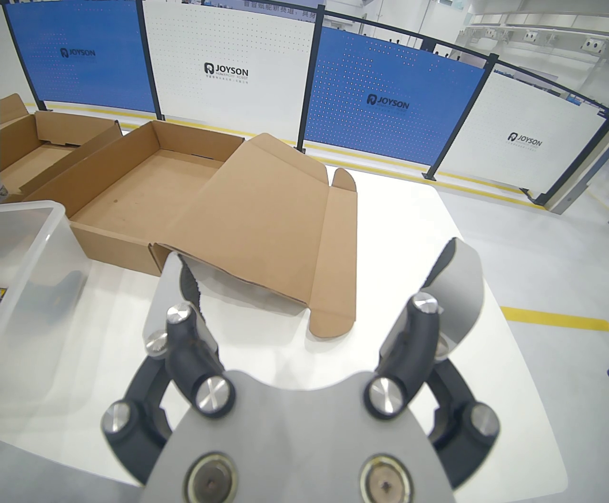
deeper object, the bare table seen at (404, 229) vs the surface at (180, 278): The bare table seen at (404, 229).
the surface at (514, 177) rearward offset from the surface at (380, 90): 37 cm.
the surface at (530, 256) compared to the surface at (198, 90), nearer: The surface at (530, 256).
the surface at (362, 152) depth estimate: 244 cm.
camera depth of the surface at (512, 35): 217 cm.
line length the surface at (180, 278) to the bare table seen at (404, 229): 45 cm.
